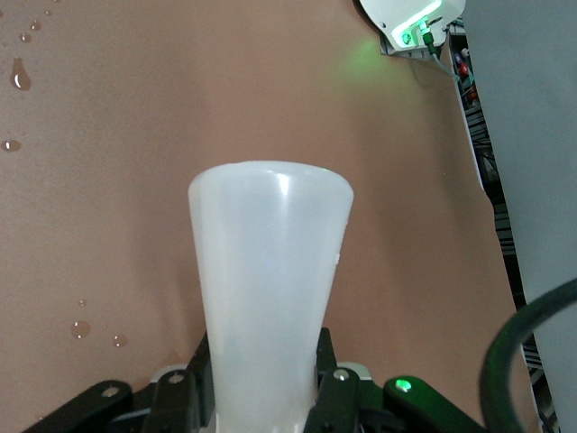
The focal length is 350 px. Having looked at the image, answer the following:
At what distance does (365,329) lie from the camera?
439mm

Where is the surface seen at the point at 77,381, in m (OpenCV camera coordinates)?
(-0.166, 0.127, 0.269)

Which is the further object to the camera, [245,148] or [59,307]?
[245,148]

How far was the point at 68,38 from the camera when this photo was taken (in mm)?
300

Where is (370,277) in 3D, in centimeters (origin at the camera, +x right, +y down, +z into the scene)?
(10.4, 7.8, 45.8)

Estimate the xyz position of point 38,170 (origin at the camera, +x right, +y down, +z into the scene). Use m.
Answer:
(-0.200, -0.037, 0.274)

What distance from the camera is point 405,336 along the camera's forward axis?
18.80 inches

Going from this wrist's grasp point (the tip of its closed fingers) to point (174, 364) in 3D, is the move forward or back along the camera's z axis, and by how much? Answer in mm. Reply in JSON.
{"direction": "forward", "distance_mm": 140}

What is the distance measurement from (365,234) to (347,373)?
35.9 centimetres

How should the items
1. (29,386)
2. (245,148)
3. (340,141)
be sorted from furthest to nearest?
1. (340,141)
2. (245,148)
3. (29,386)

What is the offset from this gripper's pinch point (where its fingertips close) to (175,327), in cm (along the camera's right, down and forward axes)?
(-9.4, 3.9, 15.2)

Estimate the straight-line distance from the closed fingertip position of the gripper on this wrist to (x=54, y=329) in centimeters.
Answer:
20.1

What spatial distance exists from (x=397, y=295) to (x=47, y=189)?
419 millimetres

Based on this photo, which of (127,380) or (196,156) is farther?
(196,156)

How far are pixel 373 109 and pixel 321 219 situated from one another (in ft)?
1.401

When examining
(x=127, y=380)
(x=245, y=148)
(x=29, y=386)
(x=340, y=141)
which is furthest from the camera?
(x=340, y=141)

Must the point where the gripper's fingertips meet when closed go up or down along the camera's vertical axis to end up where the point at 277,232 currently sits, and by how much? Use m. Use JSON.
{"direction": "up", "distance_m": 0.054}

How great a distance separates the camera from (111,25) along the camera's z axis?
0.321 m

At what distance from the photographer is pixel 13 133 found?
26.9 cm

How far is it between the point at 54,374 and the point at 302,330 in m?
0.236

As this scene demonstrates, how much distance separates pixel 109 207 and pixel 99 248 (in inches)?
1.43

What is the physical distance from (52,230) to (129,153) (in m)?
0.090

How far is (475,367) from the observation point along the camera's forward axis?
55.9 centimetres

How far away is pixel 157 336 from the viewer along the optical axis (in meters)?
0.306

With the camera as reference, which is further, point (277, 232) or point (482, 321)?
point (482, 321)

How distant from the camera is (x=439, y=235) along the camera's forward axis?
1.830ft

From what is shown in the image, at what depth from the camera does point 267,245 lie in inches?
5.13
